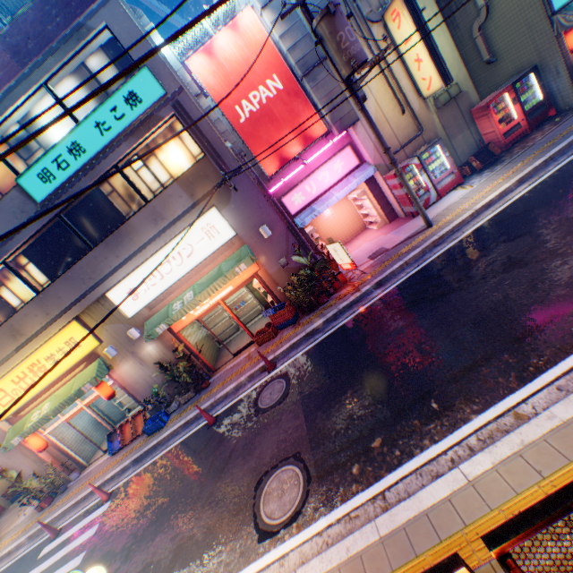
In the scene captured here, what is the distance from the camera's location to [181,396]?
1198cm

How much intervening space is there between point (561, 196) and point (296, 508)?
9691 mm

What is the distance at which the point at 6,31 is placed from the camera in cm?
857

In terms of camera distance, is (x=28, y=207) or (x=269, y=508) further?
(x=28, y=207)

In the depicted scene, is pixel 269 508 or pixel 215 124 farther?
pixel 215 124

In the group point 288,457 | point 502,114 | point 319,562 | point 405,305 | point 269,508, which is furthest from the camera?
point 502,114

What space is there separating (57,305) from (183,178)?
6807mm

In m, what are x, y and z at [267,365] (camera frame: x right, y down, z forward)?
(-0.66, 2.73, 9.88)

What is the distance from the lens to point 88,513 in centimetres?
1002

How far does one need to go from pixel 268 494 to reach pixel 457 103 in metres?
15.3

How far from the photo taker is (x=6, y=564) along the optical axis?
10.9m

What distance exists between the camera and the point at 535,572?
2.77 m

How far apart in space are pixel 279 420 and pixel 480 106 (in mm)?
13805

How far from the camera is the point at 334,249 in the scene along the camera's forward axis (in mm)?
10547

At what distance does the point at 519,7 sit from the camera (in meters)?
10.3

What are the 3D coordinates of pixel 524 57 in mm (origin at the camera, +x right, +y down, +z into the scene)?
(9282, -8933, 11188)

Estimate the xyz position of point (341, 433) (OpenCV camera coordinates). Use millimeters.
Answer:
(1122, 3000, 5836)

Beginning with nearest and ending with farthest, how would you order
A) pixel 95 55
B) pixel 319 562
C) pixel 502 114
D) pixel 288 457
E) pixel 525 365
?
pixel 319 562, pixel 525 365, pixel 288 457, pixel 95 55, pixel 502 114

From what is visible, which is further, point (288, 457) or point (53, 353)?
point (53, 353)

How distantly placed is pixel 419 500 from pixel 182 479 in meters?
6.84

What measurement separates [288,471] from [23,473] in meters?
14.1

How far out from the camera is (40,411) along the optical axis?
11.8 metres

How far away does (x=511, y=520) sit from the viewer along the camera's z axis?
4.83 ft
